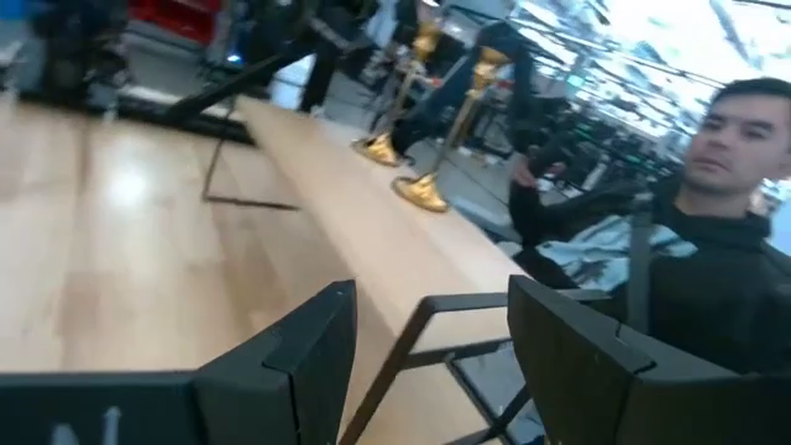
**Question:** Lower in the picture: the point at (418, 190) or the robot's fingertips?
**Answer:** the robot's fingertips

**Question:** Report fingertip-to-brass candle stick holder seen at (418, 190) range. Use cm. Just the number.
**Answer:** 31.9

